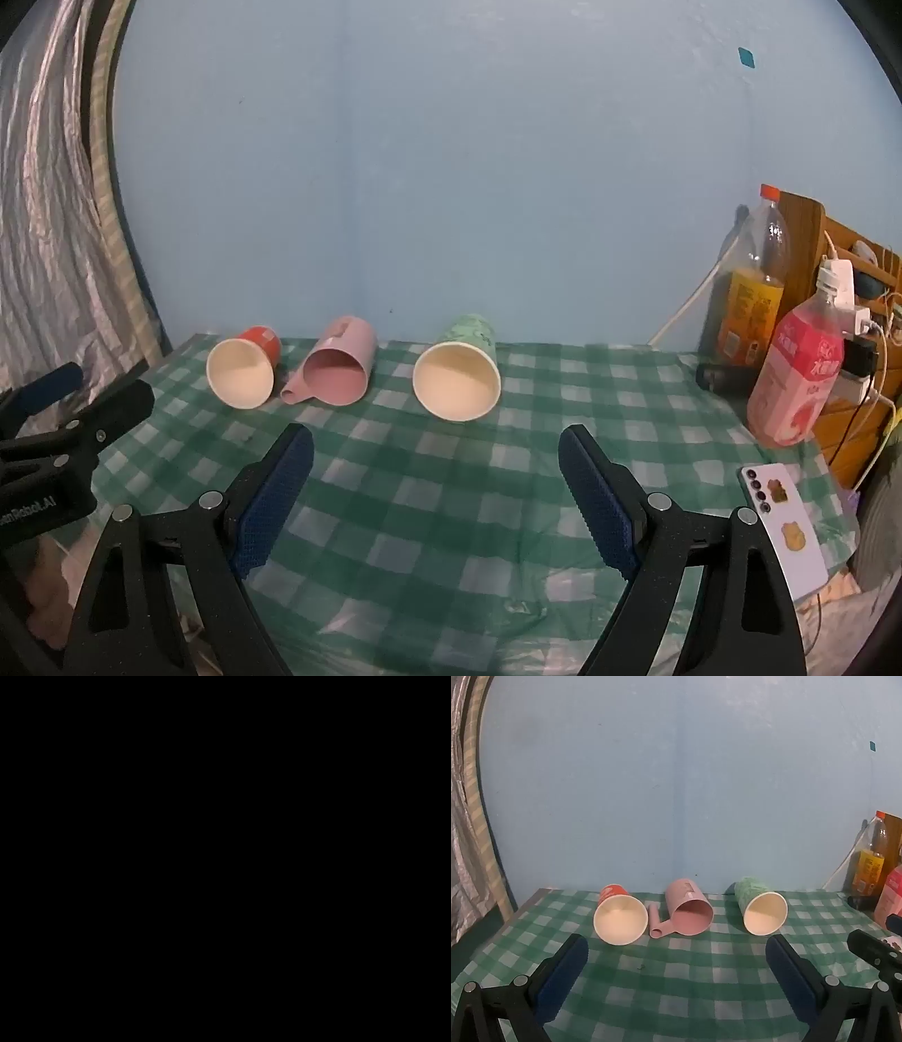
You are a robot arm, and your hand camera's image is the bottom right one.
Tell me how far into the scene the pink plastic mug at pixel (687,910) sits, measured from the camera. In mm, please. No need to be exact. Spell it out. Three hundred ninety-three millimetres
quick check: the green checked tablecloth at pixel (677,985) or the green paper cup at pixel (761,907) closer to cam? The green checked tablecloth
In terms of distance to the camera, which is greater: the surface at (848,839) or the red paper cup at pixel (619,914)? The surface at (848,839)
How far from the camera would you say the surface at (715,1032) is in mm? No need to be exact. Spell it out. One hundred eighty-three millimetres
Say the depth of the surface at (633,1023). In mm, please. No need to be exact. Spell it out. One hundred ninety-one millimetres
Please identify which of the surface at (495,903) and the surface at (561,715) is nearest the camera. The surface at (561,715)
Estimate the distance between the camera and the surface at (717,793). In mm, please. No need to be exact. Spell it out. Four hundred thirty-three millimetres
